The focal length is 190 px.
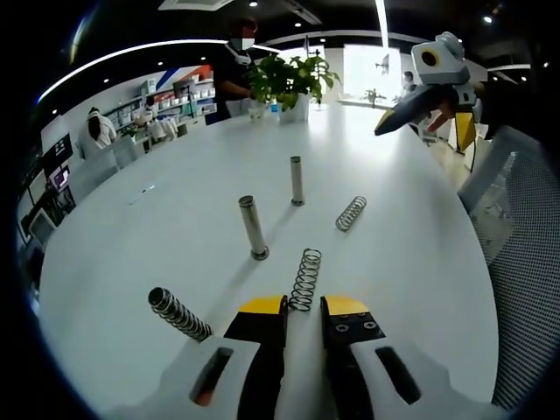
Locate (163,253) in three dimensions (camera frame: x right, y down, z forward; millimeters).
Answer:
(-147, 42, 161)

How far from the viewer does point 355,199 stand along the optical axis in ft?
0.703

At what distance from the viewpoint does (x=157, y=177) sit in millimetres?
354

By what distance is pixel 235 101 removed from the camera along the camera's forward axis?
1.087 metres

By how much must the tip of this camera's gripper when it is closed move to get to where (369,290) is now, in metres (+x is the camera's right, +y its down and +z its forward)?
(0.052, -0.001, 0.010)

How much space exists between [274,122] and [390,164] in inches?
23.01

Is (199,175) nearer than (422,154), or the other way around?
(199,175)

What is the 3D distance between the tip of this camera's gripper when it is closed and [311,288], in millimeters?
18

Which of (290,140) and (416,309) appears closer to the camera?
(416,309)

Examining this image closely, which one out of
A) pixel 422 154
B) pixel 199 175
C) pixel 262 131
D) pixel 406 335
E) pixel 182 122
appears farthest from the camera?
pixel 182 122

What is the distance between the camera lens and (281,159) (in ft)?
1.138

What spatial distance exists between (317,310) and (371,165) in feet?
0.915

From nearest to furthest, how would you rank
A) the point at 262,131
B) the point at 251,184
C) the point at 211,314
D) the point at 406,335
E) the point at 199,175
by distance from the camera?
the point at 406,335 → the point at 211,314 → the point at 251,184 → the point at 199,175 → the point at 262,131

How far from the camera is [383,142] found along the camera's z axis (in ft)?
1.483

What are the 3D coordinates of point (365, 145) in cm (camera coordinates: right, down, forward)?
(17.0, -17.3, 41.6)

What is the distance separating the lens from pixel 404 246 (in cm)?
15.6

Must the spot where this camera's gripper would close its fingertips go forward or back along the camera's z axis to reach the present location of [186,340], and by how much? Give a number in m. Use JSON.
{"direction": "back", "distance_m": 0.024}

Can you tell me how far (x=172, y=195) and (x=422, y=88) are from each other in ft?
1.408

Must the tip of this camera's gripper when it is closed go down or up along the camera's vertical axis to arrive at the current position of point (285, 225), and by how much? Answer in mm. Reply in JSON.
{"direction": "up", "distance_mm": 48}

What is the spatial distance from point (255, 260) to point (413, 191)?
0.238m

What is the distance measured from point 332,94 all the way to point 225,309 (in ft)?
14.170

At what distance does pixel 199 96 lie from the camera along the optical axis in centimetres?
315.7

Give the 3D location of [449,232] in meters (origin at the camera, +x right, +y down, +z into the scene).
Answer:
(0.179, 0.020, 0.163)

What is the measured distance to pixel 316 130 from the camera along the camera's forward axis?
551mm

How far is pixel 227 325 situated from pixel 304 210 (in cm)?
14.4

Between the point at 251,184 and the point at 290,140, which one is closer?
the point at 251,184

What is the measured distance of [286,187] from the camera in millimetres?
256
